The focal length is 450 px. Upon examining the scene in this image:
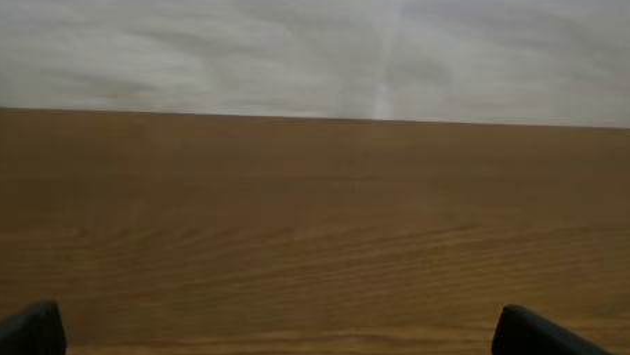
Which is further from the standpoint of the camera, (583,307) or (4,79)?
(4,79)

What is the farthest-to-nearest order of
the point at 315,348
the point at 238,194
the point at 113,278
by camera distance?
the point at 238,194
the point at 113,278
the point at 315,348

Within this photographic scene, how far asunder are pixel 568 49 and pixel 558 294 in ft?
1.47

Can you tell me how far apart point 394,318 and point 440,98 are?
0.43 meters

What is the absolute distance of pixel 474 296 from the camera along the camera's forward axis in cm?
38.1

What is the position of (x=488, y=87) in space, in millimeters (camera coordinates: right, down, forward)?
(262, -137, 704)

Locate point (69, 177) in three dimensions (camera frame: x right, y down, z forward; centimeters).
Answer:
(-25.3, 0.0, 44.0)

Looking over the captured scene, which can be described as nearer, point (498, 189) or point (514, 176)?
point (498, 189)

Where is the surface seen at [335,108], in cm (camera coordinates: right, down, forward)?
(2.8, -10.3, 66.8)

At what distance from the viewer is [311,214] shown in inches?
17.65

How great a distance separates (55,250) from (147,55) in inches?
12.09

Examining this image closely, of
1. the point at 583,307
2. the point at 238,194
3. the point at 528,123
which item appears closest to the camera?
the point at 583,307

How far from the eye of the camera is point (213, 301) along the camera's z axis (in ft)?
1.09

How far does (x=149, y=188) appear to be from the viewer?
445 mm

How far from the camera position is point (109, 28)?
535 millimetres

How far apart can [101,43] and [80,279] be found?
0.34m

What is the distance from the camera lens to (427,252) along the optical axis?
16.72 inches

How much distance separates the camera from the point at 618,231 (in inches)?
19.88

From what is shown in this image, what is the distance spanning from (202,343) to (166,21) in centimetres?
41.3

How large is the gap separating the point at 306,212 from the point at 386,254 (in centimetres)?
9.0

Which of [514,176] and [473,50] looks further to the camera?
[473,50]

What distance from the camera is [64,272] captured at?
1.084 feet

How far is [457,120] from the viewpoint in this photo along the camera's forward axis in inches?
28.54
